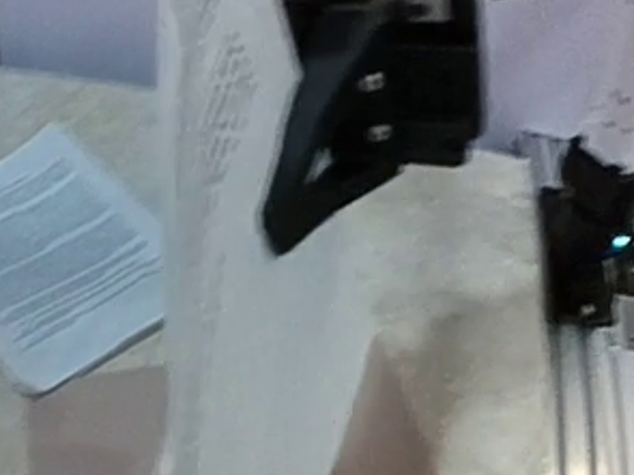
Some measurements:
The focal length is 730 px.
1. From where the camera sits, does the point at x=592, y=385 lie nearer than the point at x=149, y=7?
Yes.
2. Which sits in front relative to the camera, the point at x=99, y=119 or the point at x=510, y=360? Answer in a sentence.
The point at x=510, y=360 sits closer.
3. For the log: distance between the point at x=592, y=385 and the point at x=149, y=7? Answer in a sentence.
My estimate is 0.660 m.
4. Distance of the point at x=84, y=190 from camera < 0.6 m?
No.
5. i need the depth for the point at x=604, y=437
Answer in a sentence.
It's about 0.593 m away.
